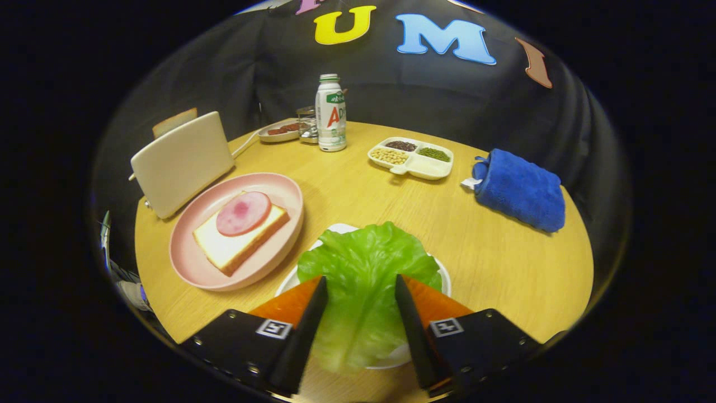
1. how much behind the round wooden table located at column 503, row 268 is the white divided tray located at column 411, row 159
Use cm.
16.9
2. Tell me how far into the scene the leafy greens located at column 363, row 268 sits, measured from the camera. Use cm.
14.7
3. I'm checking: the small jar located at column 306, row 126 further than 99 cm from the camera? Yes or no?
no
